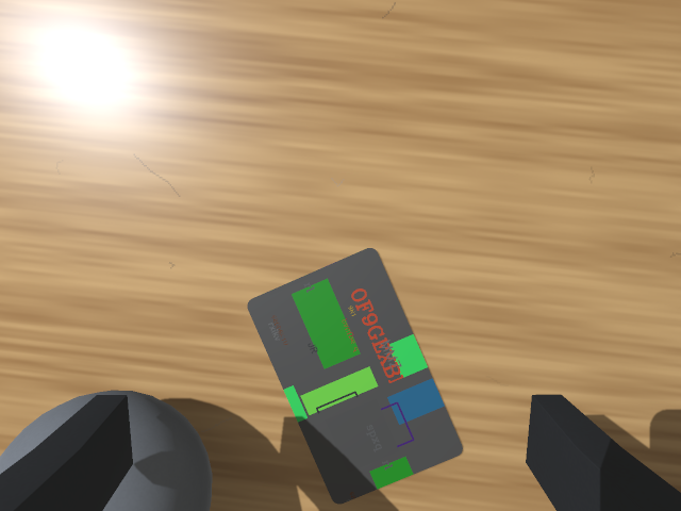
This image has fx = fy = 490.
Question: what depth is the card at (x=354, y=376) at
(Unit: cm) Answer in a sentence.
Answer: The distance between the lens and the card at (x=354, y=376) is 18 centimeters.

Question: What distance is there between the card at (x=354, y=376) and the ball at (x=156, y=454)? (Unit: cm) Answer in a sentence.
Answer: A straight line from the card at (x=354, y=376) to the ball at (x=156, y=454) would be 7 centimeters long.

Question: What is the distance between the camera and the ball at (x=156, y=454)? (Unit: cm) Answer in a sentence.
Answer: As far as I can tell, the ball at (x=156, y=454) is 14 centimeters from the camera.

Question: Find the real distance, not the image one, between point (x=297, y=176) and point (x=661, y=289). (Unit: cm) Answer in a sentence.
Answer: Measured point to point, point (x=297, y=176) and point (x=661, y=289) are 14 centimeters apart.

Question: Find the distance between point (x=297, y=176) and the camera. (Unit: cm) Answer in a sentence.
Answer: Point (x=297, y=176) has a depth from the camera of 18 centimeters.

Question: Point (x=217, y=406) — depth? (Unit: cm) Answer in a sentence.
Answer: As far as I can tell, point (x=217, y=406) is 19 centimeters from the camera.

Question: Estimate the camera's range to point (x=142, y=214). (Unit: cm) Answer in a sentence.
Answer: Point (x=142, y=214) has a depth from the camera of 19 centimeters.

